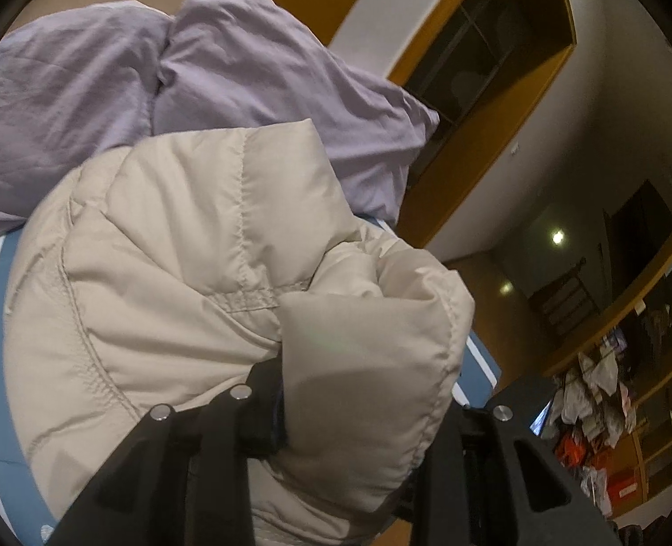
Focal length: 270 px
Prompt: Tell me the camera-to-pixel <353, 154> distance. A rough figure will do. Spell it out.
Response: forty-eight centimetres

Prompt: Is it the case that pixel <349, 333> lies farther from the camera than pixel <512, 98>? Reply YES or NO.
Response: NO

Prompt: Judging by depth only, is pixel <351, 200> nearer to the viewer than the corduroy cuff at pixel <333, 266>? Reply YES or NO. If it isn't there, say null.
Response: null

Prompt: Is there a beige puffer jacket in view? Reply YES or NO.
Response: YES

